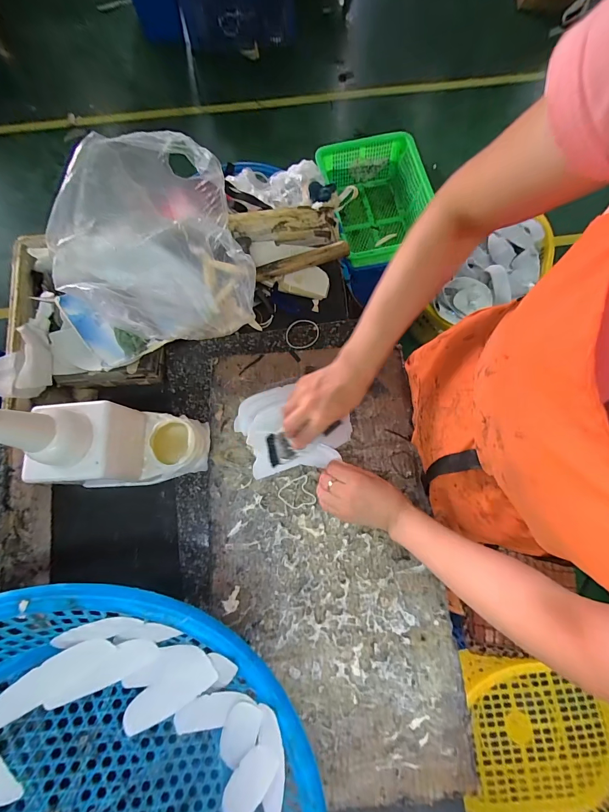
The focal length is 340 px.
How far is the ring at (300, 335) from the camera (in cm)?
59.9
